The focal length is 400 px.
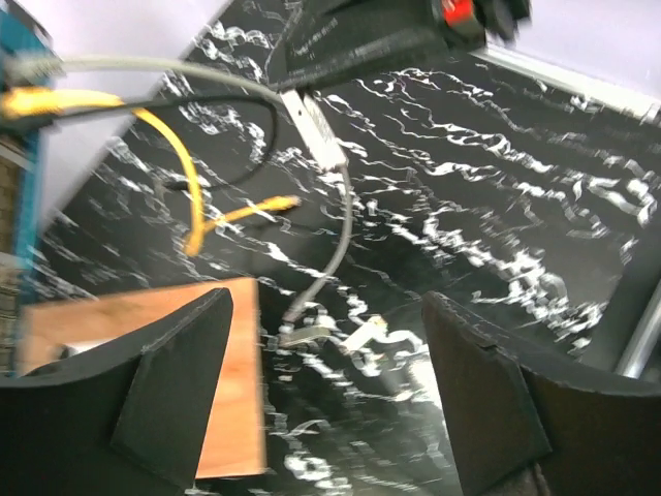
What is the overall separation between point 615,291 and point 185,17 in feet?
2.348

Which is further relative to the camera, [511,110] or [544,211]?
[511,110]

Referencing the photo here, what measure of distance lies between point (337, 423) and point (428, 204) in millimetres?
283

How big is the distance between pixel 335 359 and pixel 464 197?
0.254m

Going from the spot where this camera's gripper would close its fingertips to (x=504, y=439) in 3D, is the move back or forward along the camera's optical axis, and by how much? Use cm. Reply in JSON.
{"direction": "back", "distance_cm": 6.6}

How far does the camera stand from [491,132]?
524 mm

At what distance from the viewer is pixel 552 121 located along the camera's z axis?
515mm

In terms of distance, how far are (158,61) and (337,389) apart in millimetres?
566

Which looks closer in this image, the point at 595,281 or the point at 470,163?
the point at 595,281

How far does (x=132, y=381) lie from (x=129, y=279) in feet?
1.734

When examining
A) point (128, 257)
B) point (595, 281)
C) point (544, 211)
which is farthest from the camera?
point (128, 257)

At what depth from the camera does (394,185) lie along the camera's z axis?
1.722 ft

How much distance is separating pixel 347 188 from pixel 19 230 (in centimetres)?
36.3

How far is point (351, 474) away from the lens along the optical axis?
1.403ft

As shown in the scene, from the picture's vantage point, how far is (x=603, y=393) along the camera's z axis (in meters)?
0.061

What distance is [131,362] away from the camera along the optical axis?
8.1cm

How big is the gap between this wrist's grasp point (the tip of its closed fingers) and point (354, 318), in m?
0.337

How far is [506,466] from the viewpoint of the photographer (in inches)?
3.21

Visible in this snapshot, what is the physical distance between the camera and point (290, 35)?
16.7cm

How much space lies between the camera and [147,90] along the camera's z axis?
0.644 metres

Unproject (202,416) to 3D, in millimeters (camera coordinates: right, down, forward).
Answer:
(-39, 50, 120)

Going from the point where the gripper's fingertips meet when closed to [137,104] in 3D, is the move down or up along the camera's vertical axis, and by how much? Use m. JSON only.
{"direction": "up", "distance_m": 0.108}

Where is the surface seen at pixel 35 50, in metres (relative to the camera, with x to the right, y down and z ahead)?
(-0.205, -0.140, 0.276)

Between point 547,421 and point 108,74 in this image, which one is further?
point 108,74

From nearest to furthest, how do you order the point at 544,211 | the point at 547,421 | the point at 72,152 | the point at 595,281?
the point at 547,421
the point at 595,281
the point at 544,211
the point at 72,152

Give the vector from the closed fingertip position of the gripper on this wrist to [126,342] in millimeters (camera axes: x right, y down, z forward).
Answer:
(-46, 2, -56)

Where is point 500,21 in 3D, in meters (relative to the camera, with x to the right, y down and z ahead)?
(0.059, -0.080, 0.139)
